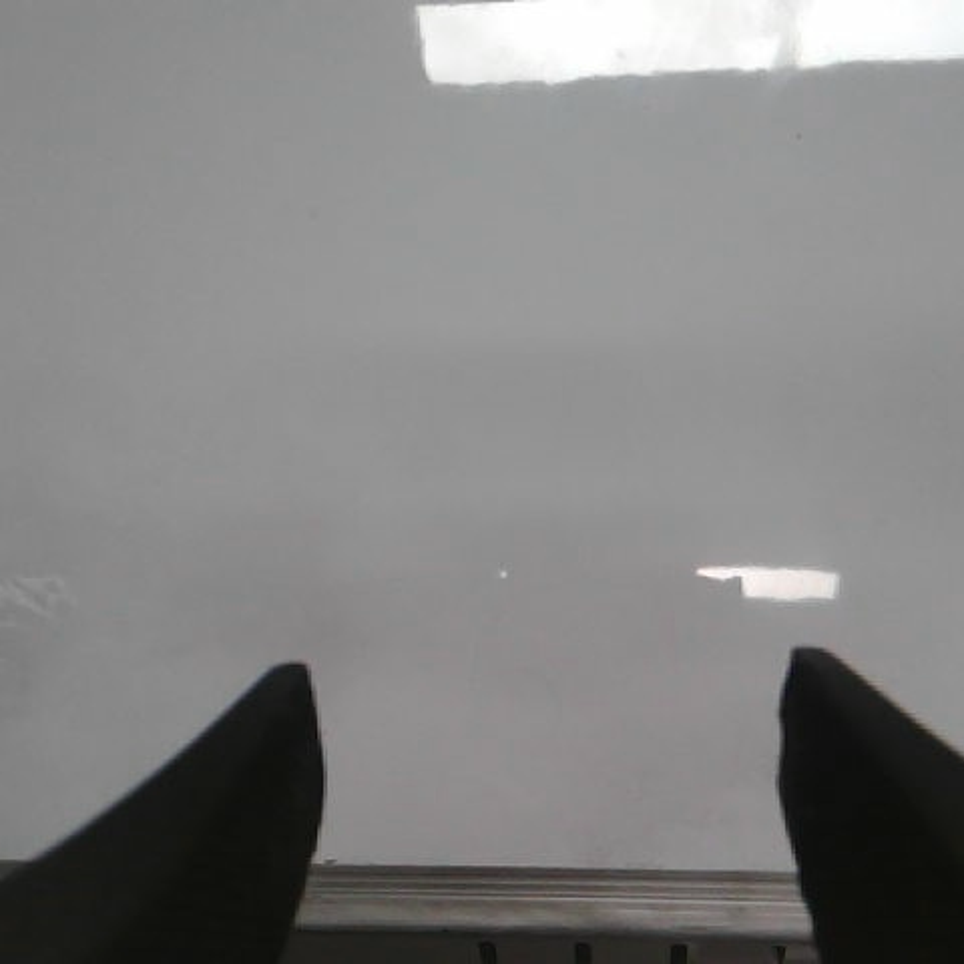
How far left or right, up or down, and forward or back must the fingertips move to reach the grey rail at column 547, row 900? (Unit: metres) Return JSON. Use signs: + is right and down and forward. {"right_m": -0.001, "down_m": 0.160, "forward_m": 0.136}
